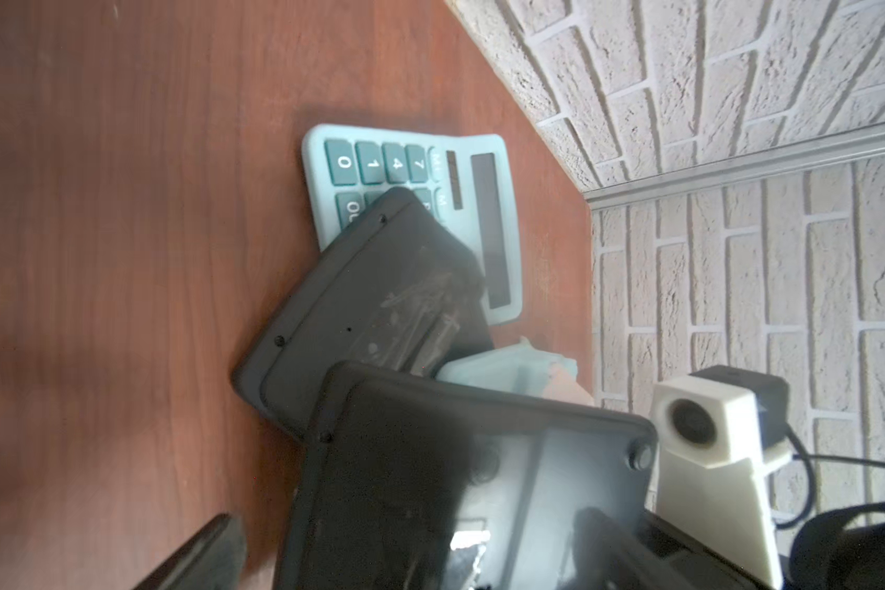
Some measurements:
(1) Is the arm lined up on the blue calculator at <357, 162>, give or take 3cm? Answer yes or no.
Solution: no
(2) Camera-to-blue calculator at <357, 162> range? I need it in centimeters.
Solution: 17.6cm
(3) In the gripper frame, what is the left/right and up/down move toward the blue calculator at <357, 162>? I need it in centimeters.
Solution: 2.7cm left / 7.6cm up
